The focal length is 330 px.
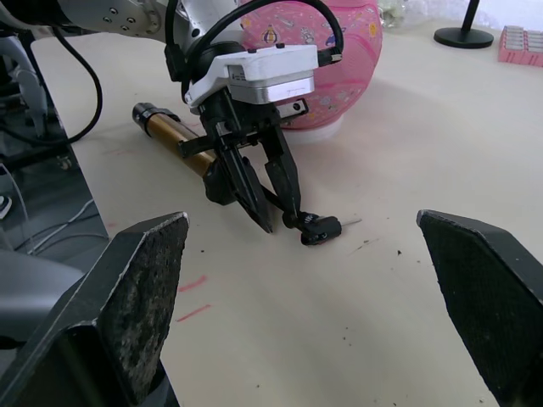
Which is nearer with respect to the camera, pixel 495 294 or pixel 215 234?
pixel 495 294

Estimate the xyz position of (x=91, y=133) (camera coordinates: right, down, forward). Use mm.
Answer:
(-214, -81, 394)

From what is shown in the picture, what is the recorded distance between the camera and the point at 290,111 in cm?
25.1

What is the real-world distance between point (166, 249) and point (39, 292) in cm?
36.4

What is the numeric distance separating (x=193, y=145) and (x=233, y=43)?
0.078 metres

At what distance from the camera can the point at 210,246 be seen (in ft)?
0.817

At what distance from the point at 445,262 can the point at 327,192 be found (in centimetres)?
20.3

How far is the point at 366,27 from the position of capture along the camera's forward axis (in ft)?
0.894

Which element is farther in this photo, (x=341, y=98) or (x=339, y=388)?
(x=341, y=98)

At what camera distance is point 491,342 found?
7.0cm

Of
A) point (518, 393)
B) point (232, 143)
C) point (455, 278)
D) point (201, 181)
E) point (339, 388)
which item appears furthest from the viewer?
point (201, 181)

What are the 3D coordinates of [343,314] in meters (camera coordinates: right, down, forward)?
(0.044, 0.070, 0.206)

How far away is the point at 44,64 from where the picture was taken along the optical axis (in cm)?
57.4

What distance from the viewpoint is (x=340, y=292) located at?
0.218 meters

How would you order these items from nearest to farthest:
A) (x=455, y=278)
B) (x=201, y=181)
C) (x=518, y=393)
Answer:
1. (x=518, y=393)
2. (x=455, y=278)
3. (x=201, y=181)

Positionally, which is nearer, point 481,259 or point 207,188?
point 481,259

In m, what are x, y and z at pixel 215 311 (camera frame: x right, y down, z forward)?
(-0.036, 0.070, 0.211)

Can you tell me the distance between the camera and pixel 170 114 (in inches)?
14.44

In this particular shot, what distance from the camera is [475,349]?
7.6cm

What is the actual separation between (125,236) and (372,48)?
0.280 meters

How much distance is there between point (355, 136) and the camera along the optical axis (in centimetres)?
35.9

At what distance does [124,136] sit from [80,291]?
14.30 inches

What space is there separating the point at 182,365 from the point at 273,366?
0.051 m
